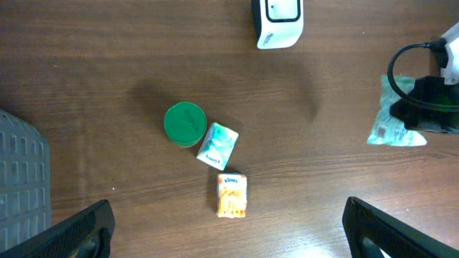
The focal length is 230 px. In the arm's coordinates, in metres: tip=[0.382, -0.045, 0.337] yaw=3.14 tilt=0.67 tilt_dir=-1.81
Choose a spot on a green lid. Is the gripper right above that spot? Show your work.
Green lid: pixel (185, 122)
Spot straight below the gripper: (193, 182)
Error right in the image ≈ -0.020 m
Error up in the image ≈ 0.095 m
Image right, in the arm's axes = (cos(yaw), sin(yaw)) = (cos(3.14), sin(3.14)) = (-1.000, 0.002)
Image up, in the arm's axes = (-sin(yaw), cos(yaw)) = (-0.002, -1.000)
Move = error right × image right + error up × image up = -0.020 × (-1.000, 0.002) + 0.095 × (-0.002, -1.000) = (0.020, -0.095) m
Target = tip + move = (0.382, -0.045) + (0.020, -0.095) = (0.402, -0.140) m
Length of the move = √(0.020² + (-0.095)²) = 0.097 m
Lined up (within 0.02 m)? 0.097 ≥ 0.02, so no
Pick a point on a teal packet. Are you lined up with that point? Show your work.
Teal packet: pixel (214, 153)
Spot straight below the gripper: (193, 182)
Error right in the image ≈ 0.032 m
Error up in the image ≈ 0.052 m
Image right, in the arm's axes = (cos(yaw), sin(yaw)) = (cos(3.14), sin(3.14)) = (-1.000, 0.002)
Image up, in the arm's axes = (-sin(yaw), cos(yaw)) = (-0.002, -1.000)
Move = error right × image right + error up × image up = 0.032 × (-1.000, 0.002) + 0.052 × (-0.002, -1.000) = (-0.032, -0.052) m
Target = tip + move = (0.382, -0.045) + (-0.032, -0.052) = (0.350, -0.097) m
Length of the move = √((-0.032)² + (-0.052)²) = 0.061 m
Lined up (within 0.02 m)? 0.061 ≥ 0.02, so no
